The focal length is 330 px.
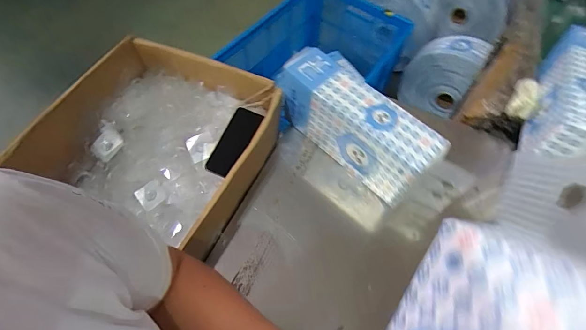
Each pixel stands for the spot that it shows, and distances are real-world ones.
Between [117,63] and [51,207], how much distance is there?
1.978ft

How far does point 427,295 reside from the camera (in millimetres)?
248

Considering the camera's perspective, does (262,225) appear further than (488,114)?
No

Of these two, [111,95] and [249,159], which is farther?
[111,95]

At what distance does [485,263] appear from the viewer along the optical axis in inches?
8.53

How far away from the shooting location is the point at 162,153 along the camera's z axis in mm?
696

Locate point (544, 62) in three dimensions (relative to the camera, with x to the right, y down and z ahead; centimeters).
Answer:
(60.2, -24.6, 79.7)

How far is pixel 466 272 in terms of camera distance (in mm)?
226

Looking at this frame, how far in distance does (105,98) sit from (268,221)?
46.5 cm

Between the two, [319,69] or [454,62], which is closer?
[319,69]

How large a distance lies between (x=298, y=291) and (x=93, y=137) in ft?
1.80

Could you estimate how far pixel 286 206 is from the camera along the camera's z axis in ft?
2.23

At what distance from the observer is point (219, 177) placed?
685 millimetres

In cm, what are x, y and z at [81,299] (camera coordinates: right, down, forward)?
(-14.7, 9.4, 23.2)

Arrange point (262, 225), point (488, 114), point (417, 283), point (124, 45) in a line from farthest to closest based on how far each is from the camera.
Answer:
point (488, 114) > point (124, 45) > point (262, 225) > point (417, 283)

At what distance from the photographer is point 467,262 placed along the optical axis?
0.23 meters

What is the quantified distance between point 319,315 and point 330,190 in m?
0.25

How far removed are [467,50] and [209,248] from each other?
4.765 feet

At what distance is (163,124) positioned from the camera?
71.6cm

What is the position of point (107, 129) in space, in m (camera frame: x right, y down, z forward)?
(-0.405, -0.077, 0.727)

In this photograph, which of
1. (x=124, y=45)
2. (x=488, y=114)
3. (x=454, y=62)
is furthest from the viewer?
(x=454, y=62)

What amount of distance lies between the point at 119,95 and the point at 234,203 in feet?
1.24

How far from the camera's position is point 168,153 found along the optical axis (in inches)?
27.33
